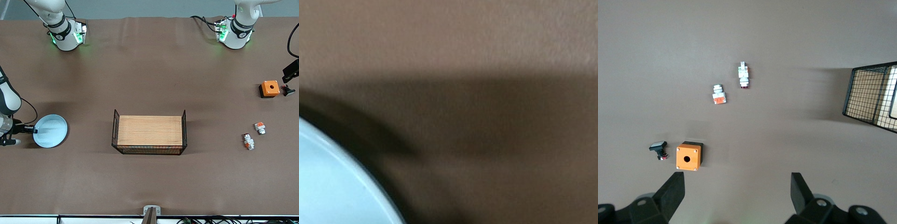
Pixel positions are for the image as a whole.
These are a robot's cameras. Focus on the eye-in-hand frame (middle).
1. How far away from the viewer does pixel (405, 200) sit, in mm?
Depth: 156 mm.
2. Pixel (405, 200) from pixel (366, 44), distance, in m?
Roughly 0.059 m.
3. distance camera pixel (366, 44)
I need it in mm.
Somewhere near 155 mm.
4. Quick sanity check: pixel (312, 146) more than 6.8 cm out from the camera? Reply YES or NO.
YES
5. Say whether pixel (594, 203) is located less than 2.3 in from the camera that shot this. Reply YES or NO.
NO
